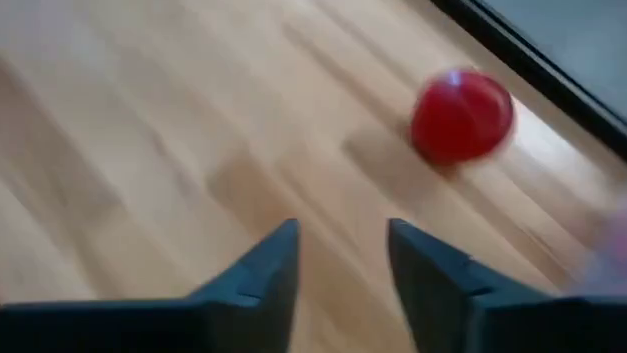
the point at (58, 66) depth estimate (inches):
9.3
the point at (319, 134) depth (inches):
9.7
estimated depth of the point at (34, 20) (inches):
9.7
the point at (208, 276) camera range (inches):
7.9
range to the point at (167, 140) (inches):
9.0
Euclidean the point at (208, 276)–the point at (34, 20) (inches):
9.2
